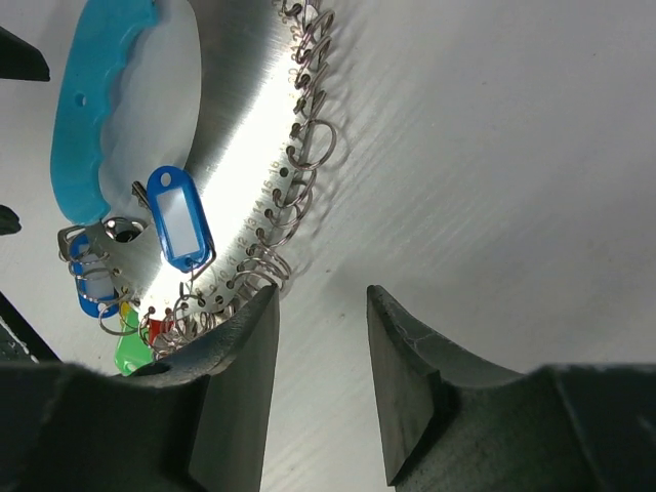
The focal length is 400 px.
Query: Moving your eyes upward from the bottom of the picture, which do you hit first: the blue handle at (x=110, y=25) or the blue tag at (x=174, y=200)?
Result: the blue tag
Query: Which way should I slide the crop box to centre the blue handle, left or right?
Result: left
